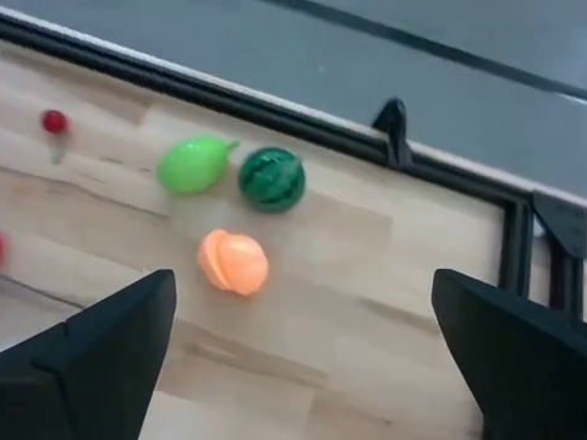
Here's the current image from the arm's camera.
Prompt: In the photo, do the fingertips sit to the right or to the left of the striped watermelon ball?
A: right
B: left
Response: A

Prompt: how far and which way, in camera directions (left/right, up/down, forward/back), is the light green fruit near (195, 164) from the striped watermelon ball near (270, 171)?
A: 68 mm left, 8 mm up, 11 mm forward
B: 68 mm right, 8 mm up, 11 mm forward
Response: A

